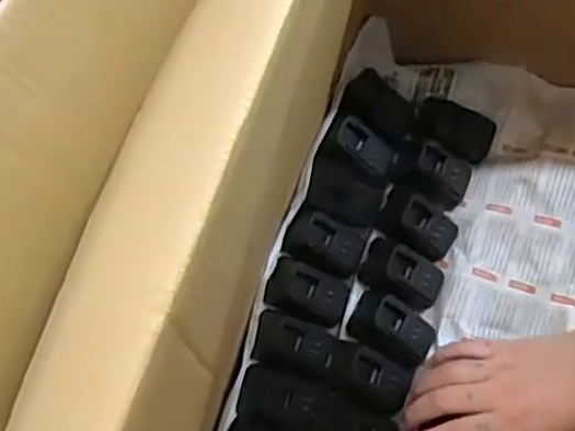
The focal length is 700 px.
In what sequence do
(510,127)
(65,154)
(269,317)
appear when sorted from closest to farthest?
(65,154) → (269,317) → (510,127)

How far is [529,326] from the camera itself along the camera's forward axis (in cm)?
57.6

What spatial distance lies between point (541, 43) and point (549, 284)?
8.10 inches

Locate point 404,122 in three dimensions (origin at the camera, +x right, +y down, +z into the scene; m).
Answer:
(0.101, -0.080, 0.608)

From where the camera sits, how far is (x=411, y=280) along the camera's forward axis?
0.572m

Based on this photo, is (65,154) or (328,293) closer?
(65,154)

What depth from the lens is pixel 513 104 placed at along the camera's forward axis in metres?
0.629

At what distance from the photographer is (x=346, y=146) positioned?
593 mm

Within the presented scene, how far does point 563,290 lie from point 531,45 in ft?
0.691

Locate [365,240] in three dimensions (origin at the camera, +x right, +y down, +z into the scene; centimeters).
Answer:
(6.6, 2.2, 60.0)

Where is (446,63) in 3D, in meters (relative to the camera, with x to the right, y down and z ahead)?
(0.150, -0.144, 0.668)

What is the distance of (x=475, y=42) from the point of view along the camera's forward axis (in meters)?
0.631

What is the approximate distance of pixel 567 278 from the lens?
0.575m

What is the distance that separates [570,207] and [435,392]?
20.0 centimetres

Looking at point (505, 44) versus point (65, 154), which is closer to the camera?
point (65, 154)

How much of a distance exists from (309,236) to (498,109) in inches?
8.20

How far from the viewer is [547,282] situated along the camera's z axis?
22.78 inches

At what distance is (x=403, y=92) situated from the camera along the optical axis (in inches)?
25.40

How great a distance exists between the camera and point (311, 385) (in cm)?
55.3

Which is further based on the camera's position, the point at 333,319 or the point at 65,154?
the point at 333,319

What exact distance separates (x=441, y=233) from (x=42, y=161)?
323 millimetres

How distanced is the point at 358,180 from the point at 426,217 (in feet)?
0.211

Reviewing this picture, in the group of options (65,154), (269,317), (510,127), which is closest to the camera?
(65,154)
